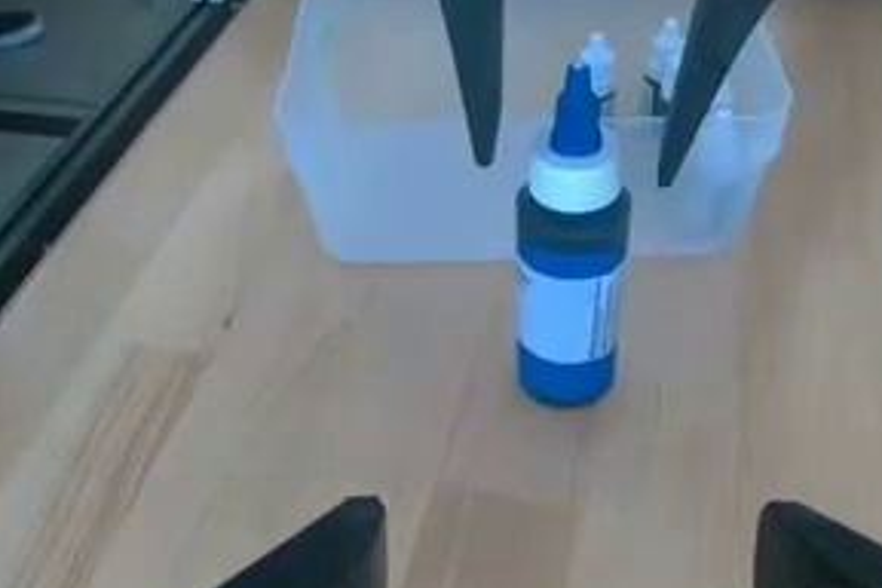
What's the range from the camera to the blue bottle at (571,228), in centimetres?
28.8 centimetres
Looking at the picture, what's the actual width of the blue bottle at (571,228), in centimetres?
3.2 centimetres
